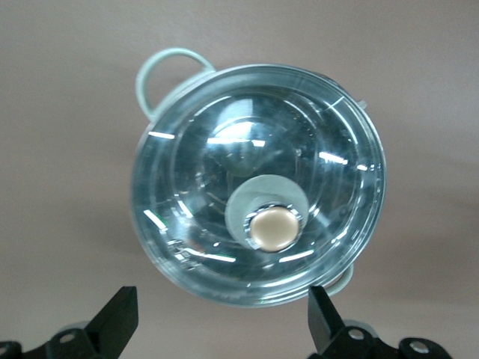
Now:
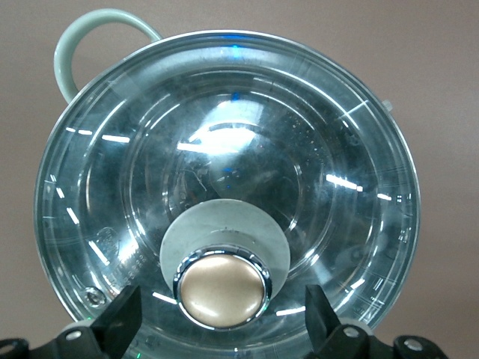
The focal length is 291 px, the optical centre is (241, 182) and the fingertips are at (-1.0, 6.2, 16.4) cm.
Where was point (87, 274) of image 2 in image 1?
[167, 232]
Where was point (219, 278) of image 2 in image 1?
[274, 221]
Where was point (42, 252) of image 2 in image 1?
[136, 219]
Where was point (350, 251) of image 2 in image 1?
[339, 209]
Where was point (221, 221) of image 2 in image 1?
[266, 189]
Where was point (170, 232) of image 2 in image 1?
[234, 198]
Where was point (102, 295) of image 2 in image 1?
[185, 244]
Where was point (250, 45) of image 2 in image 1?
[264, 71]
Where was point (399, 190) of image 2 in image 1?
[372, 161]
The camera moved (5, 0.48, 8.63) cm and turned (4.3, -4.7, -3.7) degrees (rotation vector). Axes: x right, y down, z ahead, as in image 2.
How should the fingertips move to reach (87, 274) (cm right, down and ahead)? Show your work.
In image 1: (167, 232)
Lens distortion: small
Corrected for the turn = (167, 232) rotated by (-4.3, 4.7, 3.7) degrees = (187, 250)
Shift in x = 187 - 87 = 100 px
Pixels from centre = 187 - 241 = -54 px
Depth = (focal length * move right - pixels from centre * move ahead) / shift = (291 * 5 - (-54) * 8.63) / 100 = (1455 - (-466.02)) / 100 = 1921.02 / 100 = 19.2 cm
Right of the camera ≈ -10.3 cm
Down from the camera ≈ 6.1 cm
Offset = (right, down, depth) - fingertips = (-10.3, 6.1, 19.2) - (-1.0, 6.2, 16.4) = (-9.3, -0.1, 2.8) cm
If I closed now, would that point be between the fingertips? no
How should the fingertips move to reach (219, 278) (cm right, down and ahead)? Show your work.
In image 1: (274, 221)
Lens distortion: small
Corrected for the turn = (274, 221) rotated by (-4.3, 4.7, 3.7) degrees = (296, 247)
Shift in x = 296 - 219 = 77 px
Pixels from centre = 296 - 241 = 55 px
Depth = (focal length * move right - pixels from centre * move ahead) / shift = (291 * 5 - 55 * 8.63) / 77 = (1455 - 474.65) / 77 = 980.35 / 77 = 12.7 cm
Right of the camera = (x - centre x) * depth / focal length = (219 - 241) * 12.7 / 291 = -1.0 cm
Down from the camera = (y - centre y) * depth / focal length = (278 - 182) * 12.7 / 291 = 4.2 cm
Offset = (right, down, depth) - fingertips = (-1.0, 4.2, 12.7) - (-1.0, 6.2, 16.4) = (0.0, -2.0, -3.7) cm
If I closed now, would that point be between the fingertips? no
